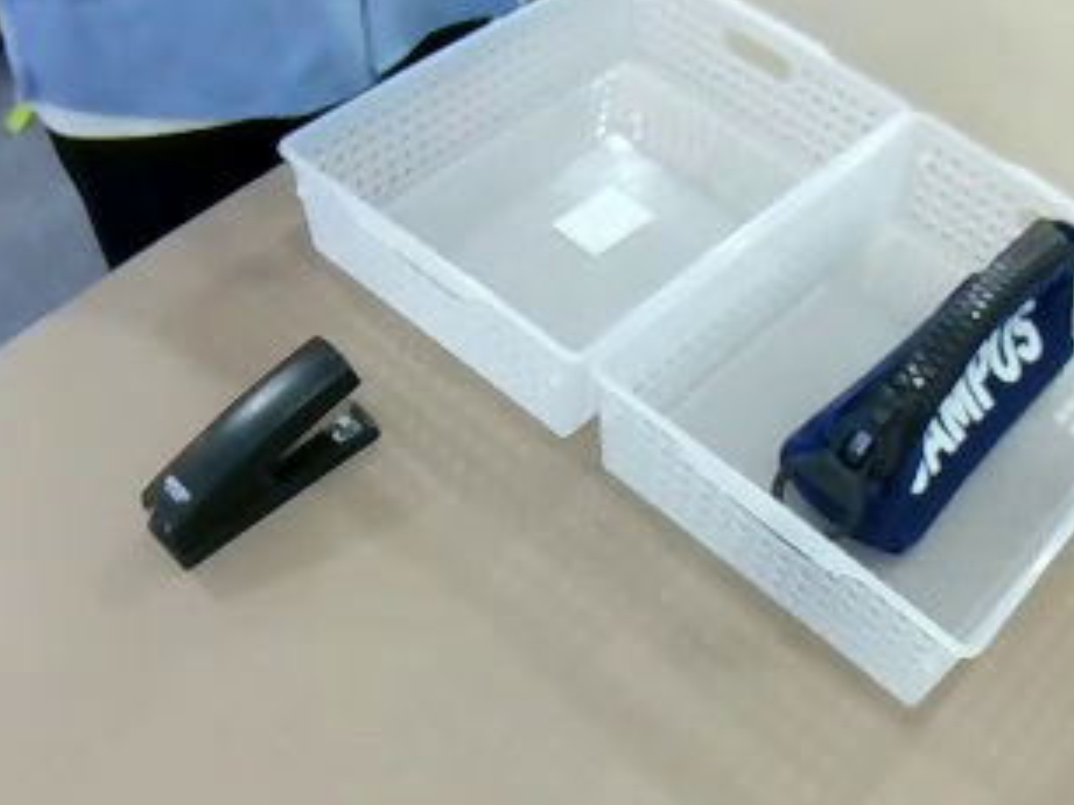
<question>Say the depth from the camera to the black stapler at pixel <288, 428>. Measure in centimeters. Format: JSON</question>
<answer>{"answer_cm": 56.6}</answer>
